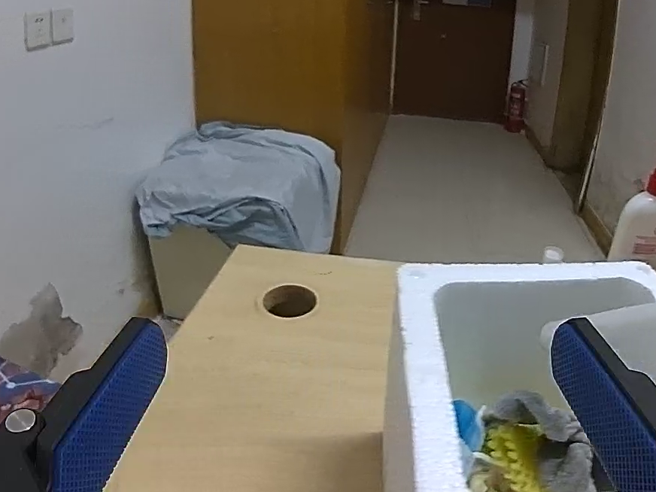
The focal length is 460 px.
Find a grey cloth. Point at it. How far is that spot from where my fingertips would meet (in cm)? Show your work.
Where the fingertips would meet: at (356, 307), depth ≈ 13.1 cm
Grey cloth: at (264, 187), depth ≈ 134.9 cm
Ahead = object depth - fingertip depth = 134.9 - 13.1 = 121.8 cm
Right of the fingertips ≈ -27.3 cm
Down from the fingertips ≈ -3.2 cm
Total distance = √(ahead² + right² + down²) = √(121.8² + (-27.3)² + (-3.2)²) = 124.9 cm
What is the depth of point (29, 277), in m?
0.890
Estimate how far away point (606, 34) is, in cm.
220.2
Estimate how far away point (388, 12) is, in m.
3.142
